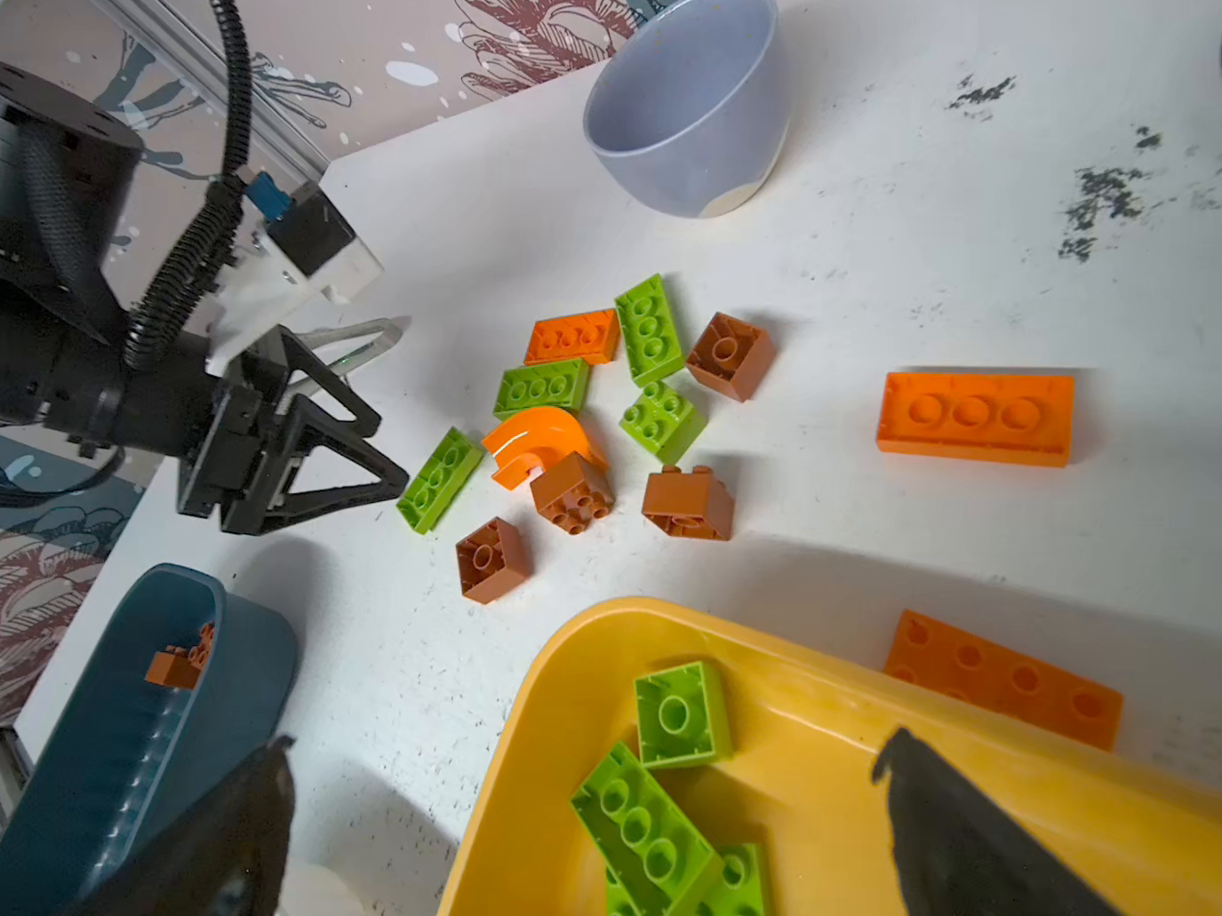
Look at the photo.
Which side of the photo, bottom or top, should a crop start from so that the green square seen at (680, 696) disappears before the green brick seen at (662, 864)?
Top.
Cropping in from just one edge, from which edge, top or bottom, would the green brick seen at (662, 864) survive longer than the green square?
Top.
